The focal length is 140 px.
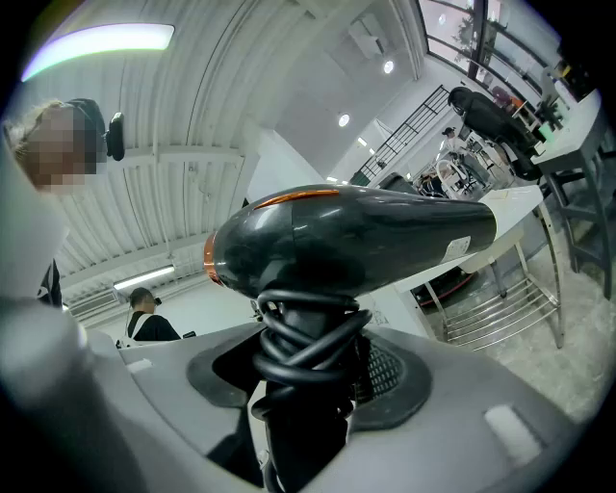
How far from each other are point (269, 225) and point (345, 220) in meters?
0.045

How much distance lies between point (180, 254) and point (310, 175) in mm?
3001

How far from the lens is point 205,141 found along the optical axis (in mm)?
1218

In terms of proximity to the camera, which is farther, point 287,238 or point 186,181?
point 186,181

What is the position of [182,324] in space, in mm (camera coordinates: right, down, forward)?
(-2983, 1820, 2585)

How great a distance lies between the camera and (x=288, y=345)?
0.079 m

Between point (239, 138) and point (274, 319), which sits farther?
point (239, 138)

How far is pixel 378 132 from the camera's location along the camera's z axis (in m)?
4.401

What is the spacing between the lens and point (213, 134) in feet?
3.982

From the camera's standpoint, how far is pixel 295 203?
8.6 centimetres

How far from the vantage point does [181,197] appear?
159.7cm

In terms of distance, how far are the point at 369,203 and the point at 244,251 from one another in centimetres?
8.3

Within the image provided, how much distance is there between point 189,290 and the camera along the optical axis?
3.099 m

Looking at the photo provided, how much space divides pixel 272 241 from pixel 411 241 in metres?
0.087

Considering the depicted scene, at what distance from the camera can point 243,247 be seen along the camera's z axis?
0.290ft

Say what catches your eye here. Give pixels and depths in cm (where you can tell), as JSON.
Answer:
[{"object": "hair dryer", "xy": [356, 236], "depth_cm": 8.1}, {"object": "cord", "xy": [308, 343]}]

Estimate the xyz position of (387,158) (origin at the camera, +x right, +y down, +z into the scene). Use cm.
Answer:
(294.0, -333.1, 447.3)

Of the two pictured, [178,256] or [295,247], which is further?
[178,256]
